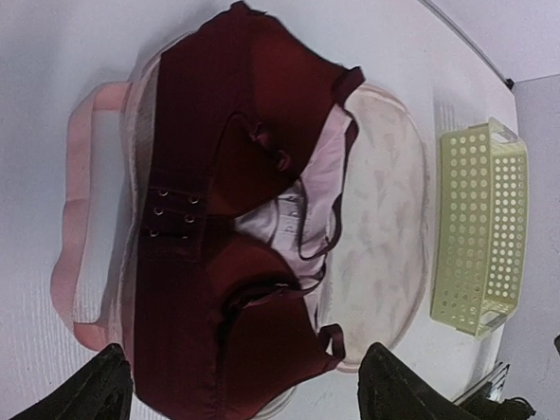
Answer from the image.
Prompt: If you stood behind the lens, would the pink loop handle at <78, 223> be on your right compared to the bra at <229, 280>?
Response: no

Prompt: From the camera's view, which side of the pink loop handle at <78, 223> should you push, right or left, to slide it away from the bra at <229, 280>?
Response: right

